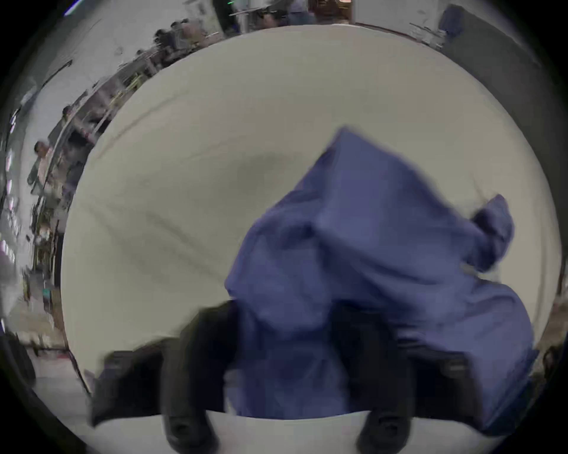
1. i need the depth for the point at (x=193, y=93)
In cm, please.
27.0 cm
